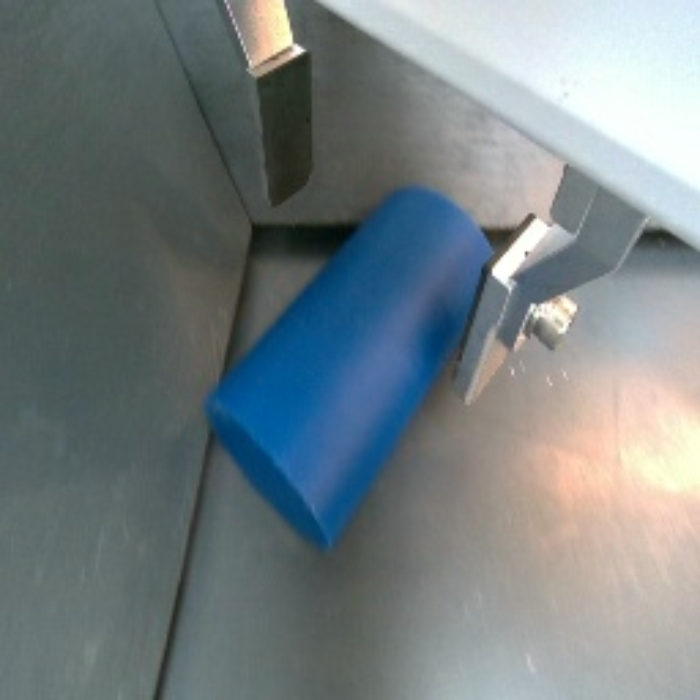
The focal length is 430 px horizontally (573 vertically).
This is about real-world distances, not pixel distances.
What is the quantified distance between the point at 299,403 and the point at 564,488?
0.093 m

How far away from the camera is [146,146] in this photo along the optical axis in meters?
0.160

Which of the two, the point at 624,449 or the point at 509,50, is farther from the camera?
the point at 624,449

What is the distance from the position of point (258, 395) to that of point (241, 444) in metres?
0.014

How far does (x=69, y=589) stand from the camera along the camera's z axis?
0.332 ft

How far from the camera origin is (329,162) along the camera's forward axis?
7.55 inches

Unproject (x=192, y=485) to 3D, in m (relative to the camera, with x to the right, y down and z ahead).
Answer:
(-0.047, 0.031, 0.135)

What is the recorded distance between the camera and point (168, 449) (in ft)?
0.432

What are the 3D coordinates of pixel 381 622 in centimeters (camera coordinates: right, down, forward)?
(1.1, 5.8, 12.3)

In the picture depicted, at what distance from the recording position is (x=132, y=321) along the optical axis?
0.135 m

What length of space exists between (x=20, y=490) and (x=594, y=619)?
15.4 cm

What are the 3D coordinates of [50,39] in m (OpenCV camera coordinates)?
(-0.096, -0.078, 0.141)

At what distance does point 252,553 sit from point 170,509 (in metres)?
0.027

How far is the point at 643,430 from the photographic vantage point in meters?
0.153

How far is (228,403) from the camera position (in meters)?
0.122

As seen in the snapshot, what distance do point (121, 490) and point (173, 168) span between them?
0.098 meters

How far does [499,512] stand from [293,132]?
0.403 ft

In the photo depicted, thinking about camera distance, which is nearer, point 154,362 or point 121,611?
point 121,611

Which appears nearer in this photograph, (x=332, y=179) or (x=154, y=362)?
(x=154, y=362)

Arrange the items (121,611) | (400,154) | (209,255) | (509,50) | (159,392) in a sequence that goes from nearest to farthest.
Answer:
(509,50)
(121,611)
(159,392)
(209,255)
(400,154)

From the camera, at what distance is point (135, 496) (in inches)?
4.71

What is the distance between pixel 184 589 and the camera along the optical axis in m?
0.128

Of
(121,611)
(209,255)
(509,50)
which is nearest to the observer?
(509,50)
